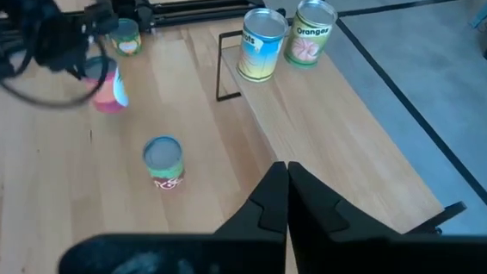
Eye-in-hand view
**Question:** Cutting away the image from the bottom up, is the green can located at x=314, y=19 gone before the green-labelled can located at x=163, y=160?
**Answer:** no

**Question:** To approach the green-labelled can located at x=163, y=160 from the side away from the cylindrical silver-topped can located at x=265, y=22, do I come in from the left or right, in the camera view?
**Answer:** left

**Question:** Starting from the centre of the picture, which direction leads away from the green-labelled can located at x=163, y=160, right or left?
**Answer:** right

